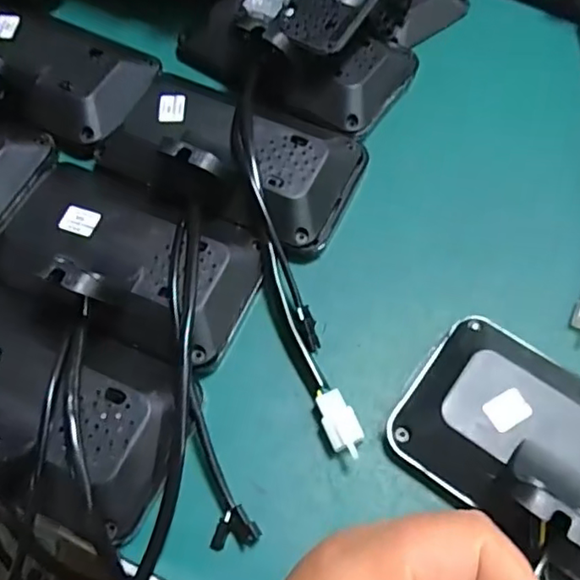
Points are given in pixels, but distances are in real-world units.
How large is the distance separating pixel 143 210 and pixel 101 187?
0.04 m

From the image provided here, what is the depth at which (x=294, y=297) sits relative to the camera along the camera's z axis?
13.68 inches

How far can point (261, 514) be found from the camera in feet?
0.98

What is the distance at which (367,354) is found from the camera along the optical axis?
1.126 ft

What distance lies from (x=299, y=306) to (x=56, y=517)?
0.543ft

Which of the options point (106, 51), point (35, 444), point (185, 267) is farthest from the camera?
point (106, 51)

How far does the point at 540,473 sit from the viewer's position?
0.934 feet

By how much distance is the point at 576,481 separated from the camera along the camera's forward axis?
284 mm

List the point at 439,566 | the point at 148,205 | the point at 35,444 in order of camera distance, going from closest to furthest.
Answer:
the point at 439,566 → the point at 35,444 → the point at 148,205

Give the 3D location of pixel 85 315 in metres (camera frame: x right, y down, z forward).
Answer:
(-0.110, 0.014, 0.325)

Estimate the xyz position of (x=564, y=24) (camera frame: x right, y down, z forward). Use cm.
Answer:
(21.1, -20.4, 46.5)

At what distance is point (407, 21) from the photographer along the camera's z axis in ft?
1.47

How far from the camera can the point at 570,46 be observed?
0.46 m

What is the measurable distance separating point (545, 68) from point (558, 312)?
0.21m

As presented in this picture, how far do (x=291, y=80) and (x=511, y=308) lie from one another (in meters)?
0.21

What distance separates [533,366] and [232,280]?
168 mm

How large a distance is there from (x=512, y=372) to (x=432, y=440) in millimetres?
55

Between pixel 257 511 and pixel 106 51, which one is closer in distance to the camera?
pixel 257 511

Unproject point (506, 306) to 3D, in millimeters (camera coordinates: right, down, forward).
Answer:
(129, 10, 360)

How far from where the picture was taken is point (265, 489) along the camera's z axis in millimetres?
305

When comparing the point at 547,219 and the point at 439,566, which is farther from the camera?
the point at 547,219

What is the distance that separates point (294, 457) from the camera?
0.32m

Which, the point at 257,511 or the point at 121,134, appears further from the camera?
the point at 121,134
